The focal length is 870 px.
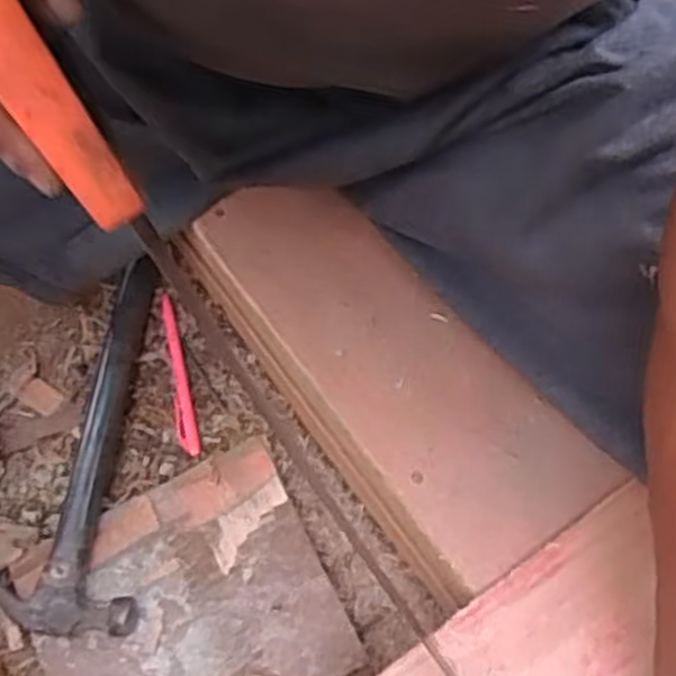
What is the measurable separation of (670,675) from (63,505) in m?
0.424

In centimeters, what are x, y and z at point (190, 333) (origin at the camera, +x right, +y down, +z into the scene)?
(-11.7, -0.4, 69.7)

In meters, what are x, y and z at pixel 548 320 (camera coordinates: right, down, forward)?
(0.110, -0.009, 0.454)

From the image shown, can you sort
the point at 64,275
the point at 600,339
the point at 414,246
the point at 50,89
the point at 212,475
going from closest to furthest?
the point at 50,89 < the point at 600,339 < the point at 414,246 < the point at 64,275 < the point at 212,475

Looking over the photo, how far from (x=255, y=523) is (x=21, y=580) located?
0.165m

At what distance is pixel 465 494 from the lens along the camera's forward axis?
0.511m

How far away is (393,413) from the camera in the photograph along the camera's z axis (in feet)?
1.742

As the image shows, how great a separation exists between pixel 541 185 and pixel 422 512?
204 millimetres

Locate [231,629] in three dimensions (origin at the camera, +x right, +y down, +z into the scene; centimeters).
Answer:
(-7.2, 19.6, 59.3)

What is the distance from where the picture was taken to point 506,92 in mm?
418

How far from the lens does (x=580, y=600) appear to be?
0.479 metres

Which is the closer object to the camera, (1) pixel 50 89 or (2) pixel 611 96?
(1) pixel 50 89

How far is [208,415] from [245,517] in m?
0.088

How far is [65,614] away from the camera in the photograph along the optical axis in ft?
1.923

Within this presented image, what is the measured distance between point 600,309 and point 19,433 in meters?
0.446

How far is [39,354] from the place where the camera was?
0.689 meters

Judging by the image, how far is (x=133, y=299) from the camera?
2.273 feet

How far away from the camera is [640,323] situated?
42.4 centimetres

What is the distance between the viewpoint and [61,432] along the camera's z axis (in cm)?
66.5

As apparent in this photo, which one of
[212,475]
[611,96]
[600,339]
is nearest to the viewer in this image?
[611,96]

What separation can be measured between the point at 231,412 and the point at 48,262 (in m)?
0.187

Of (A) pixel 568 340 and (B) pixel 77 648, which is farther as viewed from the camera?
(B) pixel 77 648

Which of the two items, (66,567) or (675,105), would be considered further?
(66,567)
